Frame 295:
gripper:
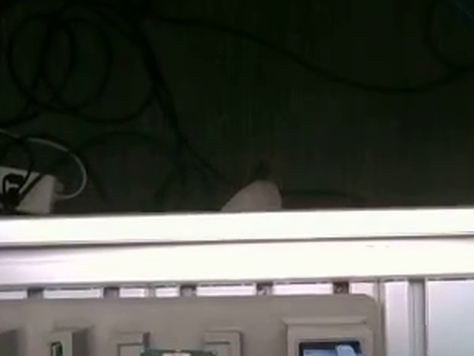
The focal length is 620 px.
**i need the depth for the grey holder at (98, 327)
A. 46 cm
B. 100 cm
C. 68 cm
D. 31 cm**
D. 31 cm

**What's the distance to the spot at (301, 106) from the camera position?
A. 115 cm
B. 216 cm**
A. 115 cm

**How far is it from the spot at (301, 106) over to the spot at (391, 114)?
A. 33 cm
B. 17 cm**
B. 17 cm

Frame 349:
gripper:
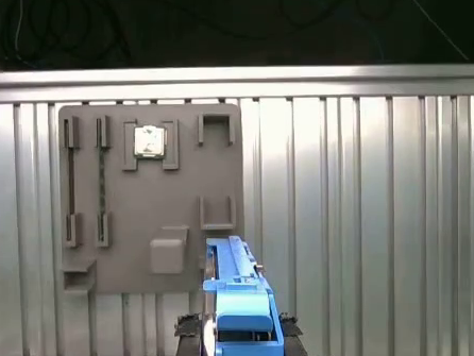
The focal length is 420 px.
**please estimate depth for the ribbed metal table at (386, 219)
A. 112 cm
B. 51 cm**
B. 51 cm

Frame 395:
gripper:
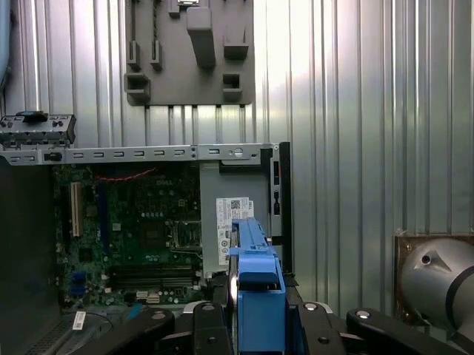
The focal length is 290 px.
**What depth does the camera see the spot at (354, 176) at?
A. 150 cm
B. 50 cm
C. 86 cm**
B. 50 cm

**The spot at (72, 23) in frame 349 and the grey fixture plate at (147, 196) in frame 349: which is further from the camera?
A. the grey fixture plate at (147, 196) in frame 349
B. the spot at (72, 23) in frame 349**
B. the spot at (72, 23) in frame 349

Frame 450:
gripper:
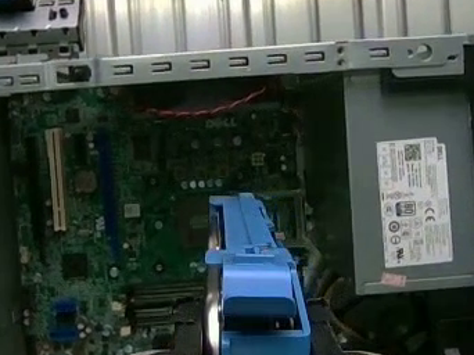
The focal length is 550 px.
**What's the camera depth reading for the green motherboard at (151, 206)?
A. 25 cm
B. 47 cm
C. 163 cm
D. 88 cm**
B. 47 cm

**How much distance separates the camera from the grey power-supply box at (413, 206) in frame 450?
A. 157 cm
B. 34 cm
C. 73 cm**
B. 34 cm

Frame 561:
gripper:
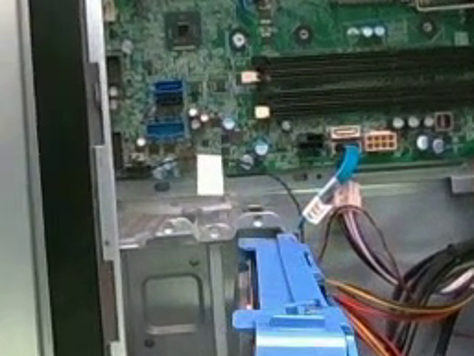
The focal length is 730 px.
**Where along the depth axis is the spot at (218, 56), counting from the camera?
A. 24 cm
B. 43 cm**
B. 43 cm

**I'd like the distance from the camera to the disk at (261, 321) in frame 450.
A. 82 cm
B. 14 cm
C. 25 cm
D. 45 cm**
B. 14 cm

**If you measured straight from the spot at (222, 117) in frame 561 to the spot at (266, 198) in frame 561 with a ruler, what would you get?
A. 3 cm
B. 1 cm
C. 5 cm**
C. 5 cm

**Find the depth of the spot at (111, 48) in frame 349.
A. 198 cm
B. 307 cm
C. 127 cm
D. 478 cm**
C. 127 cm

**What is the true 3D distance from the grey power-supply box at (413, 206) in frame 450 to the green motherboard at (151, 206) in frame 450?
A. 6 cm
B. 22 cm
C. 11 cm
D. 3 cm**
B. 22 cm

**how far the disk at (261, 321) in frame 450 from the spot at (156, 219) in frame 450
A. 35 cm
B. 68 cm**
A. 35 cm

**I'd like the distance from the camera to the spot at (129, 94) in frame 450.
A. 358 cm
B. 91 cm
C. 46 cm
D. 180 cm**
C. 46 cm

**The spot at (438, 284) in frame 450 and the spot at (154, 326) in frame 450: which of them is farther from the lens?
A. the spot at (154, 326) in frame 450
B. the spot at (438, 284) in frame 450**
A. the spot at (154, 326) in frame 450

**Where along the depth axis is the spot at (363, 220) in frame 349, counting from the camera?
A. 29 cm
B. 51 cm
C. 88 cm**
B. 51 cm

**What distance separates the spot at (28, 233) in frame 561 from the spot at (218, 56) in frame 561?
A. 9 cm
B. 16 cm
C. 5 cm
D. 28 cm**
B. 16 cm

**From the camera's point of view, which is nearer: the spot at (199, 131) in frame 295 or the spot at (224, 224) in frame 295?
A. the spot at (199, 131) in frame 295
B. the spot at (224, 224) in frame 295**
B. the spot at (224, 224) in frame 295

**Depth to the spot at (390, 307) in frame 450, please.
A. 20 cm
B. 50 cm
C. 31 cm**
B. 50 cm

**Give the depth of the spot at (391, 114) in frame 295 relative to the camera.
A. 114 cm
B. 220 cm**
A. 114 cm

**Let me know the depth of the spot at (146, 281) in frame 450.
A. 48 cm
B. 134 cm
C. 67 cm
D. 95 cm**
A. 48 cm

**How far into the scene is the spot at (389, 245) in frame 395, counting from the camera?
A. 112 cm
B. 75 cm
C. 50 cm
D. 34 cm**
C. 50 cm

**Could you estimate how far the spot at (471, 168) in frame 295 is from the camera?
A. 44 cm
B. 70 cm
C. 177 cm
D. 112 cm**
D. 112 cm

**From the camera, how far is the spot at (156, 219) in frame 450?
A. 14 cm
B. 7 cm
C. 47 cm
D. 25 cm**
C. 47 cm

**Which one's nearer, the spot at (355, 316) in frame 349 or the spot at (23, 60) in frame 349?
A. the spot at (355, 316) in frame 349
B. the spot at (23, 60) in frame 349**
A. the spot at (355, 316) in frame 349

